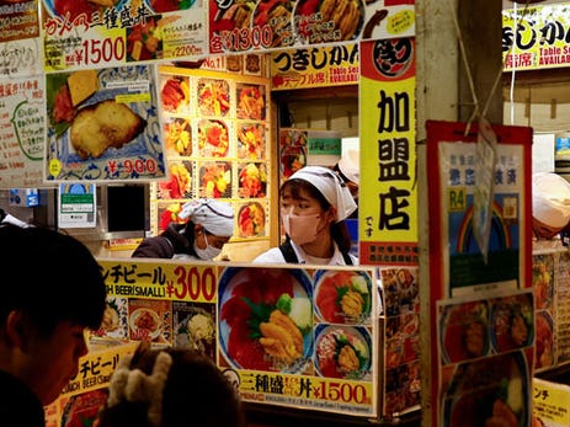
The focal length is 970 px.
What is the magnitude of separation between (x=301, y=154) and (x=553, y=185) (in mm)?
3788

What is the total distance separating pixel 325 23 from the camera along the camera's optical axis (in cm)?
271

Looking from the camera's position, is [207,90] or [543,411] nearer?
[543,411]

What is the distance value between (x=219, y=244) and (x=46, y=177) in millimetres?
3804

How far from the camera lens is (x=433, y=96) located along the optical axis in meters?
2.05

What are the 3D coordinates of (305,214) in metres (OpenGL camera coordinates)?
(0.12, -0.01, -5.24)

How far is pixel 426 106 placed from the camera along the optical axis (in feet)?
6.70

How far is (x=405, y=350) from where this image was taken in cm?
329

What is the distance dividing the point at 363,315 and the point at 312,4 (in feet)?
3.45

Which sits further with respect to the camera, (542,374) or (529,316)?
(542,374)

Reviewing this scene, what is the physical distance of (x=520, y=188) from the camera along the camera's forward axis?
89.7 inches

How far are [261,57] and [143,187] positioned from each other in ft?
5.42

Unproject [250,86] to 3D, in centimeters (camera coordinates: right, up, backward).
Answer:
(-30, 112, -863)

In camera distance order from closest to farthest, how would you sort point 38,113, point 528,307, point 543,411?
point 528,307 < point 543,411 < point 38,113

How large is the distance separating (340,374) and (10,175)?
1.41 meters

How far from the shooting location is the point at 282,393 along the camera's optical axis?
3404 millimetres

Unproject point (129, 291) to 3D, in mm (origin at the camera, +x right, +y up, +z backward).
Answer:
(-590, -297, -3741)

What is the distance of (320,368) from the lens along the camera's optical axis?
3.32 m

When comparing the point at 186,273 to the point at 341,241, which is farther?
the point at 341,241

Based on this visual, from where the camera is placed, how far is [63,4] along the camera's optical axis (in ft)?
10.9

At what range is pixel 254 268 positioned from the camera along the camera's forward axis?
135 inches

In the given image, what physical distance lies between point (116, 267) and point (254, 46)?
1.28 m

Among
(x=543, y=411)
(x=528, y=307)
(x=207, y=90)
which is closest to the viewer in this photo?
(x=528, y=307)
